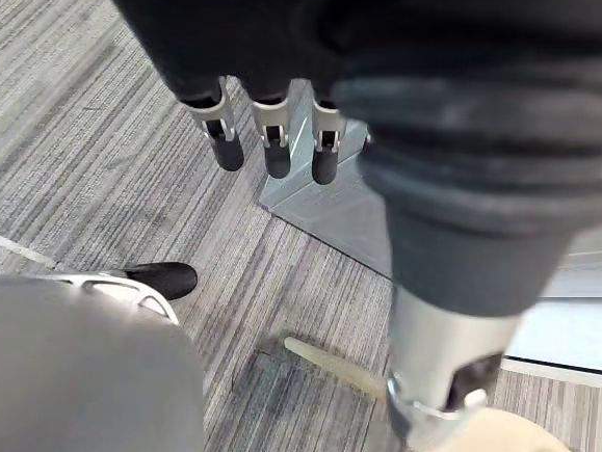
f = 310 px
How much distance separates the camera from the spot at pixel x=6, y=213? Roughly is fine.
approximately 50cm

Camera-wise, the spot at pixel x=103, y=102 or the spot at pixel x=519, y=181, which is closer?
the spot at pixel x=519, y=181

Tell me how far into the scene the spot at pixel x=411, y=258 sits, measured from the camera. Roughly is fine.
approximately 7cm

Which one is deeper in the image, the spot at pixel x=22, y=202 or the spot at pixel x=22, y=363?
the spot at pixel x=22, y=202

